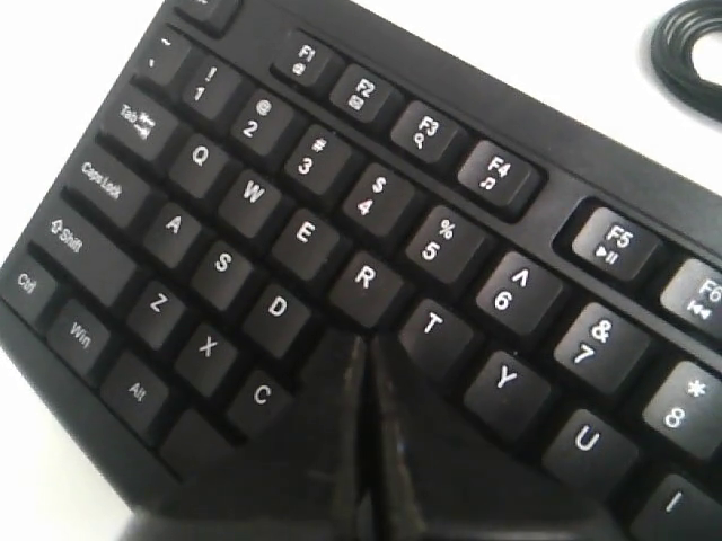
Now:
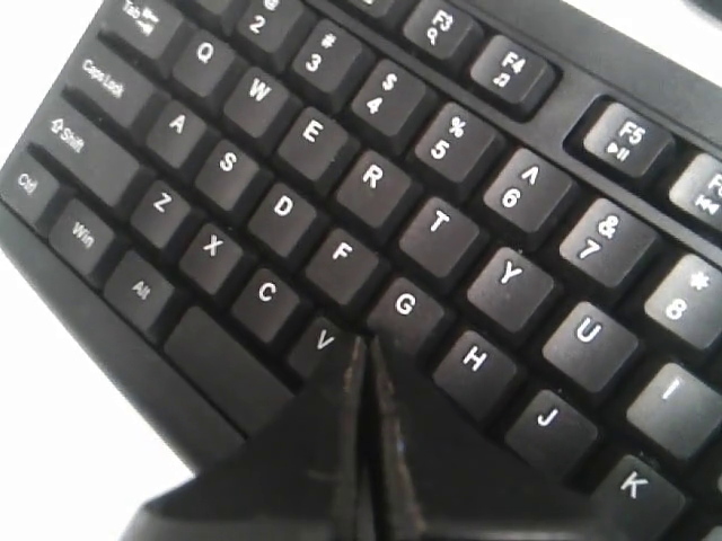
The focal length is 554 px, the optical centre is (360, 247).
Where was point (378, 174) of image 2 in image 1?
[370, 274]
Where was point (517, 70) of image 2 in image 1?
[503, 174]
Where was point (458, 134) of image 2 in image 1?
[448, 236]
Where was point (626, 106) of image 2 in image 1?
[613, 209]
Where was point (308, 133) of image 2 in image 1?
[301, 234]
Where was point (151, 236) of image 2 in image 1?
[147, 336]
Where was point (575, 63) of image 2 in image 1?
[561, 166]
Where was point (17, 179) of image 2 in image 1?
[17, 279]
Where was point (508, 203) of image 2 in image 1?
[500, 305]
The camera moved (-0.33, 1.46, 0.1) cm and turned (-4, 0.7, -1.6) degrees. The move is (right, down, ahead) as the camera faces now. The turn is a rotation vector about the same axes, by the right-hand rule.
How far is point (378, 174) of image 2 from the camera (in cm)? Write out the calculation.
In image 1: (370, 274)
Lens distortion: small
With the camera's turn undone = (370, 274) rotated by (4, -0.7, 1.6) degrees = (363, 235)
Shift in y = 235 - 174 = 61 px
Pixels from centre = 235 - 247 = -12 px
Depth = (focal length × move down - pixels from centre × move ahead) / shift = (554 × 1.46 - (-12) × 0.1) / 61 = (808.84 - (-1.2)) / 61 = 810.04 / 61 = 13.3 cm
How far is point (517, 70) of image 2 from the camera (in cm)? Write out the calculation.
In image 1: (503, 174)
Lens distortion: small
With the camera's turn undone = (503, 174) rotated by (4, -0.7, 1.6) degrees = (500, 139)
Shift in y = 139 - 70 = 69 px
Pixels from centre = 139 - 247 = -108 px
Depth = (focal length × move down - pixels from centre × move ahead) / shift = (554 × 1.46 - (-108) × 0.1) / 69 = (808.84 - (-10.8)) / 69 = 819.64 / 69 = 11.9 cm
